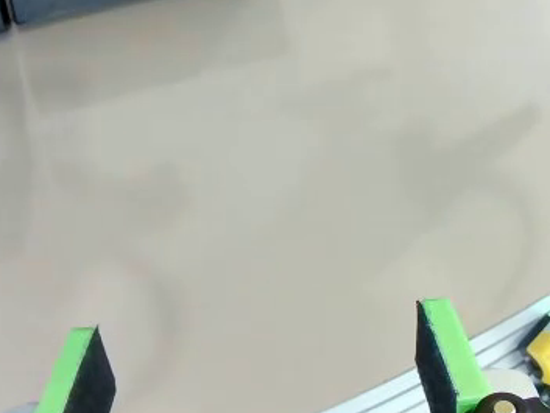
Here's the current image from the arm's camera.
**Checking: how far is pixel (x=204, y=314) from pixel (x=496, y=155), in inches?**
Looks like 13.4 in.

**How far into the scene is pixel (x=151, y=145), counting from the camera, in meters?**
0.443 m, roughly.

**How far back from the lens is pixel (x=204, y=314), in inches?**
Pixel (x=204, y=314) sits about 18.7 in away.

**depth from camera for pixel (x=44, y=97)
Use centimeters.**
Maybe 40.8 cm.

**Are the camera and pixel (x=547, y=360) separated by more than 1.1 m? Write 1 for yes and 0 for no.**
0

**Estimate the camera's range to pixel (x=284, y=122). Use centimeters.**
It's roughly 48.1 cm from the lens.

